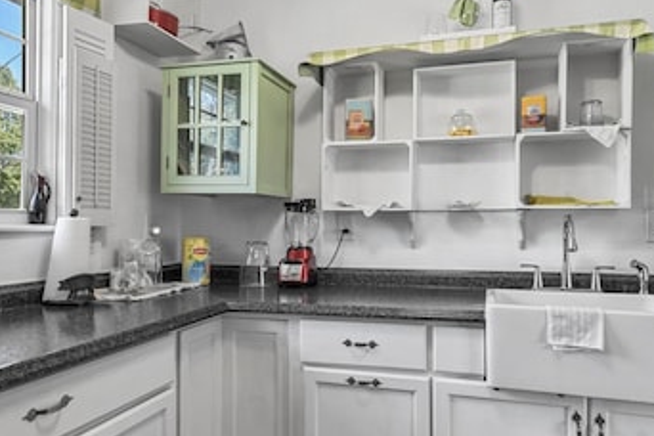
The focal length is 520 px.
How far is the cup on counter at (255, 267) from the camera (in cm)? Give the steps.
Opposite edges: (259, 240), (253, 287)
Actual size: about 22.6 cm
Size in pixels = sqrt((259 - 253)^2 + (287 - 240)^2) = 47 px
Depth = focal length * actual size / size in pixels = 520 * 22.6 / 47 = 250.0 cm
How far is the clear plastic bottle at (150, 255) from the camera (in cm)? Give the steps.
Opposite edges: (150, 227), (153, 284)
Actual size: about 25.6 cm
Size in pixels = sqrt((153 - 150)^2 + (284 - 227)^2) = 57 px
Depth = focal length * actual size / size in pixels = 520 * 25.6 / 57 = 233.5 cm
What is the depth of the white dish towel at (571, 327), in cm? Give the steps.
Opposite edges: (545, 329), (605, 329)
Actual size: about 16.8 cm
Size in pixels = 605 - 545 = 60 px
Depth = focal length * actual size / size in pixels = 520 * 16.8 / 60 = 145.6 cm
